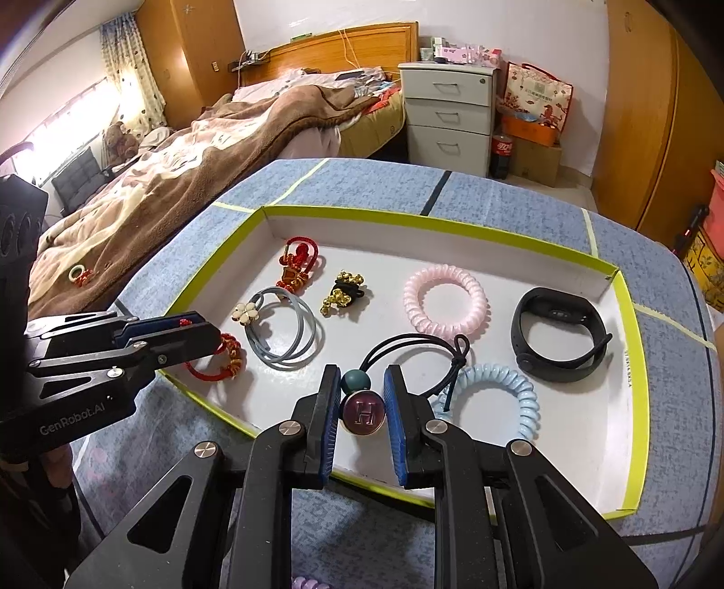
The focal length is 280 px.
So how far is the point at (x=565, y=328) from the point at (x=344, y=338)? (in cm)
It comes to 13.9 cm.
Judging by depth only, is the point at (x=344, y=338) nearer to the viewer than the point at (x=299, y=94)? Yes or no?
yes
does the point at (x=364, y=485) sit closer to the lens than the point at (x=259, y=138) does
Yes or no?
yes
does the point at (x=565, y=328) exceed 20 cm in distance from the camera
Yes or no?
no
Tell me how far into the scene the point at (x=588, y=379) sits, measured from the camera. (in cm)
About 11.6 cm from the camera.
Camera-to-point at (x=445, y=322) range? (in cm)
Close to 15.6 cm.
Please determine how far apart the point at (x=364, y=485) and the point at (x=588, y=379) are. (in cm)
About 13.6 cm, straight-line.
